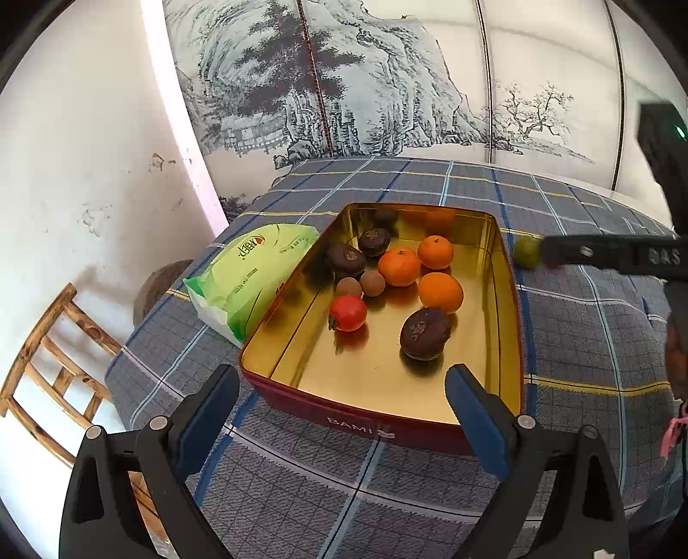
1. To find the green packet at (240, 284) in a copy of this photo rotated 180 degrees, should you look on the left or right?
right
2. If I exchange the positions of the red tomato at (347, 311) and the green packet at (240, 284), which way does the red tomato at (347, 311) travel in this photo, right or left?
left
